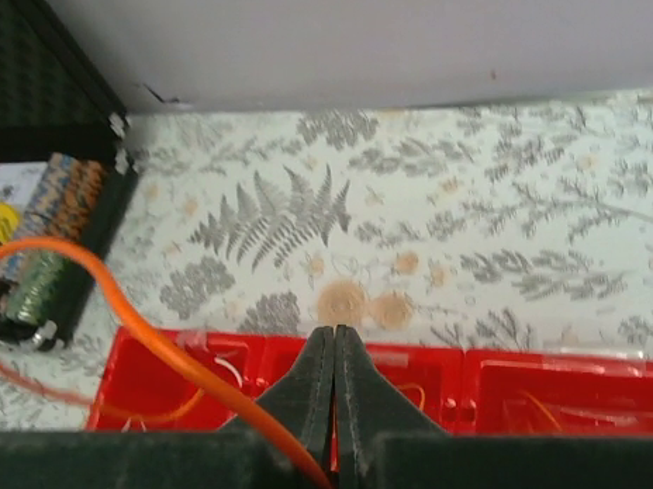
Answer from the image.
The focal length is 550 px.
Q: What depth would a depth sensor at the camera report for pixel (491, 283)?
[A] 17.5 cm
[B] 37.7 cm
A: [B] 37.7 cm
Q: What depth would a depth sensor at the camera report for pixel (230, 38)?
[A] 48.5 cm
[B] 33.1 cm
A: [A] 48.5 cm
Q: what is the distance from camera to pixel (619, 184) minus the distance to pixel (322, 418)
[A] 28.6 cm
[B] 92.0 cm
[C] 51.3 cm
[D] 15.9 cm
A: [A] 28.6 cm
Q: Measure pixel (292, 422) to pixel (322, 418), straight line.
A: 0.5 cm
Q: Can you estimate how far pixel (230, 38) is from pixel (491, 283)?
[A] 15.4 cm
[B] 30.3 cm
A: [B] 30.3 cm
